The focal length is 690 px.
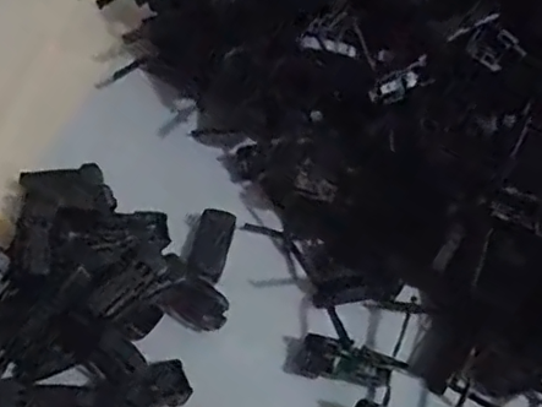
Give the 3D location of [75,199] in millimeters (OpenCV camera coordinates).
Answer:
(-111, -3, 381)

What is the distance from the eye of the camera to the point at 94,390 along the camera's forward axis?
336mm

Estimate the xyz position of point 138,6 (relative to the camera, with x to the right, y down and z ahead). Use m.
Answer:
(-0.095, -0.140, 0.495)

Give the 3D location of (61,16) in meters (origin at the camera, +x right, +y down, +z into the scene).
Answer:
(-0.158, -0.141, 0.516)

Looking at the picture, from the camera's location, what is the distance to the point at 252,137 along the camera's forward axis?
43.9 centimetres

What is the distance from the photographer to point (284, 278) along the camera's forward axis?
0.40 m

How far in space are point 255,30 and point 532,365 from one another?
0.25m

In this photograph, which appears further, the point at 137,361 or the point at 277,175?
the point at 277,175

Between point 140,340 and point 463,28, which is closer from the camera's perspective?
point 140,340

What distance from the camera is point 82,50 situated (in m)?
0.50

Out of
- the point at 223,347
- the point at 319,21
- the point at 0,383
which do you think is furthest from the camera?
the point at 319,21

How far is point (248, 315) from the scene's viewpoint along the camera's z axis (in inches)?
15.01

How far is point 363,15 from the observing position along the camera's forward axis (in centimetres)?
42.9

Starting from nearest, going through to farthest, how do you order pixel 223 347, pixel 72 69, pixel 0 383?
1. pixel 0 383
2. pixel 223 347
3. pixel 72 69

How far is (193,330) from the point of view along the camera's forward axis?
36.7cm

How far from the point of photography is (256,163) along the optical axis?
0.44 meters

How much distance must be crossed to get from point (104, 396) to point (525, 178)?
0.820 feet

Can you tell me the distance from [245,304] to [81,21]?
0.882 feet

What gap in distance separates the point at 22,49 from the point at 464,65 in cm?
30.3

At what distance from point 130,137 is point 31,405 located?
193 mm

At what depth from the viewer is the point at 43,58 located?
1.614ft

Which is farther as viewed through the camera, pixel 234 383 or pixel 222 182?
pixel 222 182

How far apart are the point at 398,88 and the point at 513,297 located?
0.428ft
